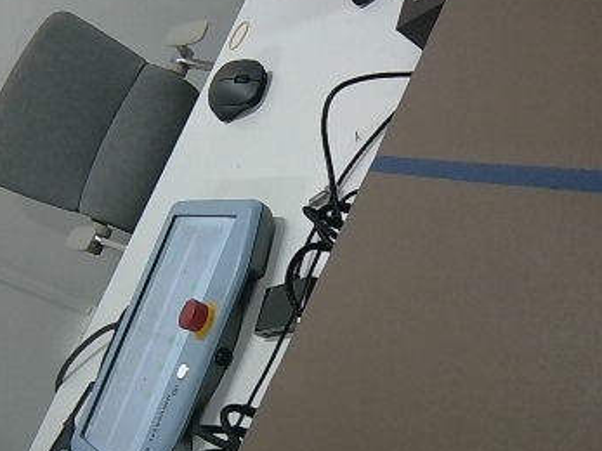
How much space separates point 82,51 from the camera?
1.968m

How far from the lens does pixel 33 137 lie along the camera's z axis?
1929mm

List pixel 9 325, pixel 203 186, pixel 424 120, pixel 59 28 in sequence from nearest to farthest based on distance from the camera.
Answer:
pixel 424 120 → pixel 203 186 → pixel 59 28 → pixel 9 325

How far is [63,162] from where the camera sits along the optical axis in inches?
77.41

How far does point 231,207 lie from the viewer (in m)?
0.805

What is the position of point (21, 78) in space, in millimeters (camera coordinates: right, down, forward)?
(-632, -330, 1907)

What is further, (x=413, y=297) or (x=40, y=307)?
(x=40, y=307)

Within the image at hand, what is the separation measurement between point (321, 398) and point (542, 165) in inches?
6.33

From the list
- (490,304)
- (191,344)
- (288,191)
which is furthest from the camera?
(288,191)

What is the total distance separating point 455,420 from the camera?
324mm

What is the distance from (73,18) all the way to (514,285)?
1.836 meters

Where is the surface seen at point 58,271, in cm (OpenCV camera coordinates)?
(-68.1, 13.2, 230.8)

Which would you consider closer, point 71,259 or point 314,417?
point 314,417

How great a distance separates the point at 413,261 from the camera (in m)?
0.396

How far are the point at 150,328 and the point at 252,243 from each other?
0.566 ft

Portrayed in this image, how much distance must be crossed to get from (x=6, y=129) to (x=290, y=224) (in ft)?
4.375

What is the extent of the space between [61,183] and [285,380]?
5.364ft

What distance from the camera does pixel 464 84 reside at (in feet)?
1.417

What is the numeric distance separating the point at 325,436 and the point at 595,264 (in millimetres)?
162

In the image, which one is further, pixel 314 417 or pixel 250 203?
pixel 250 203

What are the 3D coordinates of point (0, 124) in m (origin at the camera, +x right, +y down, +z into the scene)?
(-0.677, -0.227, 1.895)

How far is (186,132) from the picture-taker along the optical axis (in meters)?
1.129

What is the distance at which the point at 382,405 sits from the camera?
1.202ft
